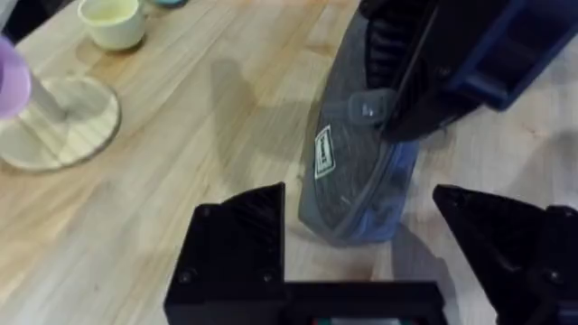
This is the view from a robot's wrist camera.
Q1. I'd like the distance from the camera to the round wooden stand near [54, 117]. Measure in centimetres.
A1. Somewhere near 28.1 centimetres.

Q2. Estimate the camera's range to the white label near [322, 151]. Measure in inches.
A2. It's roughly 9.3 inches from the lens.

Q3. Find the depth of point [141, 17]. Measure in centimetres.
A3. Point [141, 17] sits about 33.9 centimetres away.

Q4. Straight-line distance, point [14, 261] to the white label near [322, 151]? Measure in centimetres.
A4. roughly 23.4 centimetres

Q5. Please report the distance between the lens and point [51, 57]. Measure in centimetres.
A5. Depth: 33.7 centimetres.

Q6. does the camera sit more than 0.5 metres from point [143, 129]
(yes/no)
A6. No.

